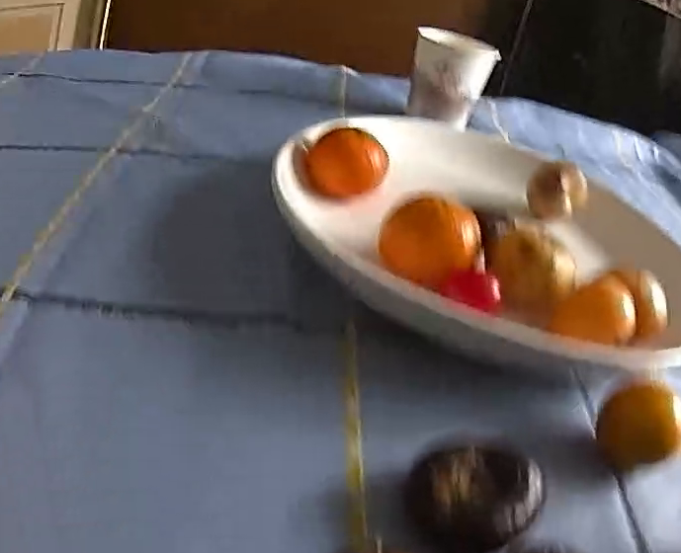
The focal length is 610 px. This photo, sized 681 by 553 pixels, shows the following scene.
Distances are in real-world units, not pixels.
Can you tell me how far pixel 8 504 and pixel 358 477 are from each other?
12.0 cm

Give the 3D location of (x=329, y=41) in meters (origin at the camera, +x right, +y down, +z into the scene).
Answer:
(-0.038, -0.515, 1.262)

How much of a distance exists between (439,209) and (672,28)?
1263 millimetres

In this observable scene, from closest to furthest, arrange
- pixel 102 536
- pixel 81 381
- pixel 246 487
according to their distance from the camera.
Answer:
pixel 102 536
pixel 246 487
pixel 81 381

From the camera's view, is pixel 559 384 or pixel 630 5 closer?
pixel 559 384

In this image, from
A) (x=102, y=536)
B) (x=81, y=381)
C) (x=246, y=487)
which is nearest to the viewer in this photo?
(x=102, y=536)

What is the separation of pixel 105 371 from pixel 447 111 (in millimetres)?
387

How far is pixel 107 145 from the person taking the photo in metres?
0.39

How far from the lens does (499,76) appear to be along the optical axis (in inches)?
50.15

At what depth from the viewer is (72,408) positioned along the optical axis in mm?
203

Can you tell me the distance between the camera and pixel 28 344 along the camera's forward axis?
0.741 feet

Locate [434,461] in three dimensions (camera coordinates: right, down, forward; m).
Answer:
(0.030, 0.059, 0.185)

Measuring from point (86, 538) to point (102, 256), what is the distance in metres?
0.15

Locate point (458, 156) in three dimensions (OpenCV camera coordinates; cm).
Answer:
(8.0, -8.7, 42.1)

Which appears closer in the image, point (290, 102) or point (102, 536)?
point (102, 536)

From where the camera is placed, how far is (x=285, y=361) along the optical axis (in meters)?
0.24

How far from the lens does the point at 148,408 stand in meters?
0.21

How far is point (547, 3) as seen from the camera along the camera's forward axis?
3.788ft

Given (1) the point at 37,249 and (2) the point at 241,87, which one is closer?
(1) the point at 37,249

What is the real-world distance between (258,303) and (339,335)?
4.0 centimetres

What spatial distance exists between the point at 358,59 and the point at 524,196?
38.48 inches

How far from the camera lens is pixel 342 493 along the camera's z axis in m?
0.19

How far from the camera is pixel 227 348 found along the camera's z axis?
24.3 cm
